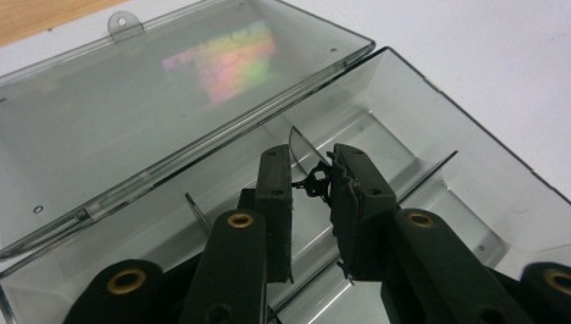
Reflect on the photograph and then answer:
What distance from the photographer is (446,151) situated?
16.5cm

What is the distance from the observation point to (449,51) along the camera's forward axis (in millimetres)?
231

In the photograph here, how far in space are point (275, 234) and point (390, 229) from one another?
0.094 ft

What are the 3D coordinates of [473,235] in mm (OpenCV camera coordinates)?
(99, 39, 165)

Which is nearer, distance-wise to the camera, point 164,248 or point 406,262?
point 406,262

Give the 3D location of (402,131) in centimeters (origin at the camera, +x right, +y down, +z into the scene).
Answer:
(6.8, -1.8, 18.4)

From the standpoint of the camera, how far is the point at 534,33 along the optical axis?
0.253 metres

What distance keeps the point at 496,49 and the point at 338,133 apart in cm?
15.8

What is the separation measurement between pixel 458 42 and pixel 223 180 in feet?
0.682

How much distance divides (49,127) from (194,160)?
0.103 meters

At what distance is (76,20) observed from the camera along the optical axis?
0.659ft

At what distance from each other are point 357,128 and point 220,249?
140 millimetres

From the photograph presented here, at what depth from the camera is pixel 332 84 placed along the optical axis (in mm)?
150

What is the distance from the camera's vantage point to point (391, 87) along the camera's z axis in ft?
0.557

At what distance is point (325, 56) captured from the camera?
8.32 inches

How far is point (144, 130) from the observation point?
0.559 ft

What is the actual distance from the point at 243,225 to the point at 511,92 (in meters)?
0.233

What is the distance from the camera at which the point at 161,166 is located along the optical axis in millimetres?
116

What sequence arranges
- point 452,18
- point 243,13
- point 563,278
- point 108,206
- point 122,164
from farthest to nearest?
point 452,18
point 243,13
point 122,164
point 108,206
point 563,278

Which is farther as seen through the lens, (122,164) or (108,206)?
(122,164)

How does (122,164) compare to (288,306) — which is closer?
(288,306)

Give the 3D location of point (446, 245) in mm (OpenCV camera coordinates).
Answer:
(34, 17, 65)

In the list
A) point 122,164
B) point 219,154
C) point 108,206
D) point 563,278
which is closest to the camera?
point 563,278
